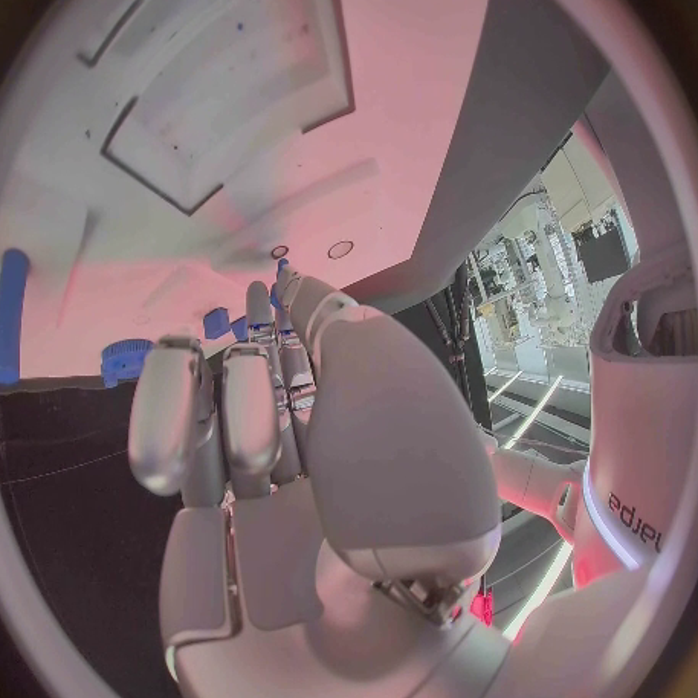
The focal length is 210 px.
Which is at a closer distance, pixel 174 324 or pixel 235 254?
pixel 235 254

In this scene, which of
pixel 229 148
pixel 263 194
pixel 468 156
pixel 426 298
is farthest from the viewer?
pixel 426 298

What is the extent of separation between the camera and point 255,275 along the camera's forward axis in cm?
14.4

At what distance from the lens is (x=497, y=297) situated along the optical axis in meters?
2.646

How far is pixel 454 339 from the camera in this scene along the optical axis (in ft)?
2.151

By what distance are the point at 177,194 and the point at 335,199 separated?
0.281ft

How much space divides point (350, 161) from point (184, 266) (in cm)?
10.9

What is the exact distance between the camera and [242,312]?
0.185 metres

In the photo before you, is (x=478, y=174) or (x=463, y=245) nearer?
(x=478, y=174)

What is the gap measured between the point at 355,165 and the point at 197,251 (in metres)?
0.096

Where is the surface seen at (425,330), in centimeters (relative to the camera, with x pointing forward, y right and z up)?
(68.9, 26.3, 5.1)

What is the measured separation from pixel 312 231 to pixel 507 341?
3.750 meters

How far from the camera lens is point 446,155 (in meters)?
0.103

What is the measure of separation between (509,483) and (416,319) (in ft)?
1.576

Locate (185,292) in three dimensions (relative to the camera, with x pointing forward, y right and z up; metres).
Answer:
(0.119, -0.117, 0.033)

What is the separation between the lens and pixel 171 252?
3.36 inches

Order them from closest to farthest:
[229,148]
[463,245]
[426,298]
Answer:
[229,148] < [463,245] < [426,298]

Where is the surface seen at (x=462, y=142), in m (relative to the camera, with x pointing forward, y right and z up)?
(0.096, 0.073, 0.104)

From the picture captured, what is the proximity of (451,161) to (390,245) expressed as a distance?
0.096 meters

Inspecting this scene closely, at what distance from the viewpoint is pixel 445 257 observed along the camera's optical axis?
30.4cm

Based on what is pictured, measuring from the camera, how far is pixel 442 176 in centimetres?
12.3

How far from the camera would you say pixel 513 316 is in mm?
2741

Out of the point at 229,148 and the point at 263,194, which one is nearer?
the point at 229,148
